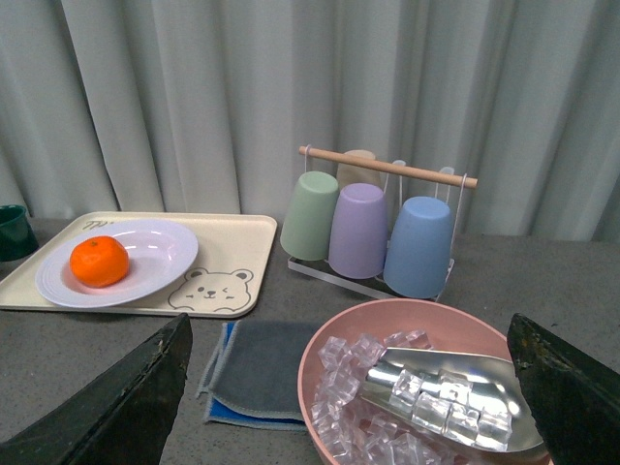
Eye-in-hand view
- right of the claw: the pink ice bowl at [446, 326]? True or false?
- true
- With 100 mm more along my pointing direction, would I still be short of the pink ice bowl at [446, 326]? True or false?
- true
